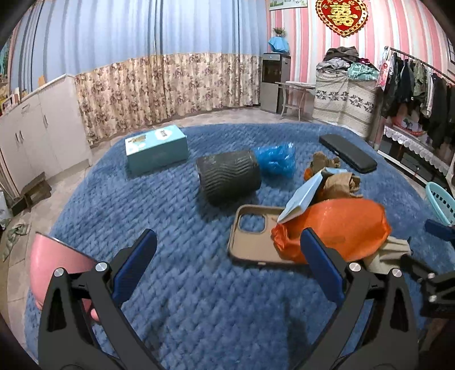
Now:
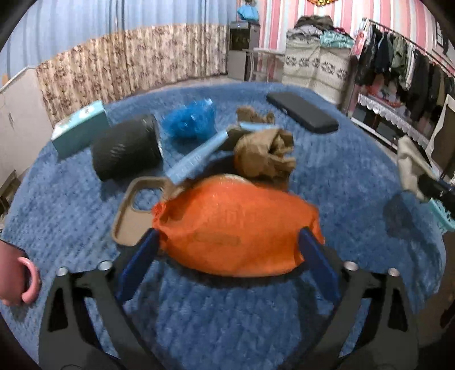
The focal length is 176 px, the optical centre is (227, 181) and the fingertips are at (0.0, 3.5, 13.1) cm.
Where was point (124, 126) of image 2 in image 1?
[231, 159]
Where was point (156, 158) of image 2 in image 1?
[252, 189]
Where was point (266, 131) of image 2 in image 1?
[342, 174]
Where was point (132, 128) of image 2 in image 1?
[241, 162]
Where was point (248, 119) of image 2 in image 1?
[323, 163]
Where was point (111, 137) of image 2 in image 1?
[220, 166]
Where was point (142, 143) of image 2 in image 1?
[250, 176]
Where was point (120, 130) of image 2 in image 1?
[228, 162]
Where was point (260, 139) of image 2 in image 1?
[340, 180]
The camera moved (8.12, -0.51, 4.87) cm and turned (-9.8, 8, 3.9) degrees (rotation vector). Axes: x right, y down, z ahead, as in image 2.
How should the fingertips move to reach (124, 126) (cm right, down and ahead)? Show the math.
Same point in image 1: (231, 159)
Lens distortion: too large to triangulate
Estimated depth ≈ 16.1 cm
Right of the camera ≈ -11.2 cm
Down from the camera ≈ -6.0 cm
From the fingertips = (right, down, depth) - fingertips = (-11.2, -6.0, 16.1) - (0.0, 3.5, 13.1) = (-11.2, -9.5, 3.0) cm
Would closing now pinch that exact spot? no
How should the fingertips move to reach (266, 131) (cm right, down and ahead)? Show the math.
Same point in image 1: (342, 174)
Lens distortion: too large to triangulate
Estimated depth ≈ 14.7 cm
Right of the camera ≈ 3.4 cm
Down from the camera ≈ -4.4 cm
From the fingertips = (right, down, depth) - fingertips = (3.4, -4.4, 14.7) - (0.0, 3.5, 13.1) = (3.4, -7.9, 1.6) cm
Would closing now pinch that exact spot? no
